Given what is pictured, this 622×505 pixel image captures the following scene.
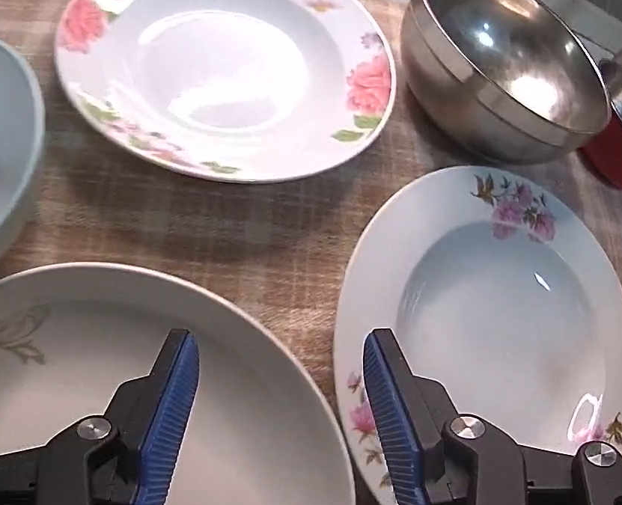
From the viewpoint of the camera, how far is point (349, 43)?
0.812 feet

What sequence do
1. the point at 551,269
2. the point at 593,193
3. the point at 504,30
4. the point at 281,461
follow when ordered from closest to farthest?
1. the point at 281,461
2. the point at 551,269
3. the point at 504,30
4. the point at 593,193

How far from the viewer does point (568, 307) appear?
241 millimetres

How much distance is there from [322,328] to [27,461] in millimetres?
149

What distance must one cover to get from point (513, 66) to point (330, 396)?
24.7 cm

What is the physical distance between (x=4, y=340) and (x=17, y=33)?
7.14 inches

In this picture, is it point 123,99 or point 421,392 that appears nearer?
point 421,392

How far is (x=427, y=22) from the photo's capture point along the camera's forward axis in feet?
0.68

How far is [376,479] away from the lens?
16.3cm

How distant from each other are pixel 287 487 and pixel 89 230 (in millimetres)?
138

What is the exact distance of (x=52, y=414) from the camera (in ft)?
0.51

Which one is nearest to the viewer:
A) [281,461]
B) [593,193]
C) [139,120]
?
[281,461]

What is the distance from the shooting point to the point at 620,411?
215mm

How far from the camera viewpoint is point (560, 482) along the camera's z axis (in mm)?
69

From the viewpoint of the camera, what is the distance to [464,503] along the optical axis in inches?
2.66

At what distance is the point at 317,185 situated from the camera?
0.753ft

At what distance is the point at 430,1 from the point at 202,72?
14.3cm

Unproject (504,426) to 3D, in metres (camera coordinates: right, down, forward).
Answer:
(0.100, 0.091, 0.211)

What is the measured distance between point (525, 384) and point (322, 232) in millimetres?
138

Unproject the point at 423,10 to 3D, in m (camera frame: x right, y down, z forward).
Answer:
(0.060, -0.124, 0.209)

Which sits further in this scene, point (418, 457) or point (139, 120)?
point (139, 120)

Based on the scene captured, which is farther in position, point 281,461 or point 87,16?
point 87,16

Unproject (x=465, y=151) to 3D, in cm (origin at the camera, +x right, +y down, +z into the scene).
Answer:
(9.8, -6.2, 27.4)
